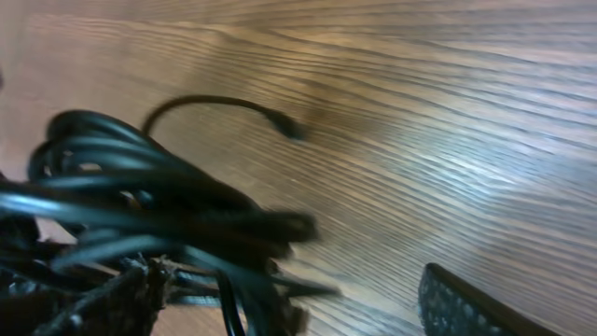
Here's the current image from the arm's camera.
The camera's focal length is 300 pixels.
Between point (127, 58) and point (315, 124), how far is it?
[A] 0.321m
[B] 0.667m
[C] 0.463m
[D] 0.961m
A
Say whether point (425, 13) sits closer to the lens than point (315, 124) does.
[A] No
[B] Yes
B
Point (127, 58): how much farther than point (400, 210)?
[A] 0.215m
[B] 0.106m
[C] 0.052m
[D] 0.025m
A
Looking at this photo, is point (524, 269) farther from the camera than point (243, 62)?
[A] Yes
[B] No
B
